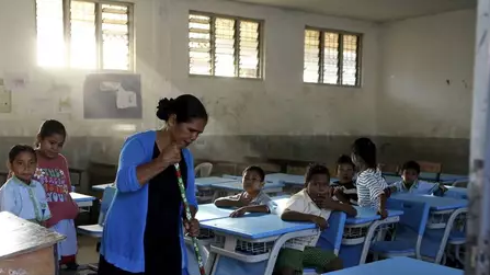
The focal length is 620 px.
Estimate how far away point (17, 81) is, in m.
6.75
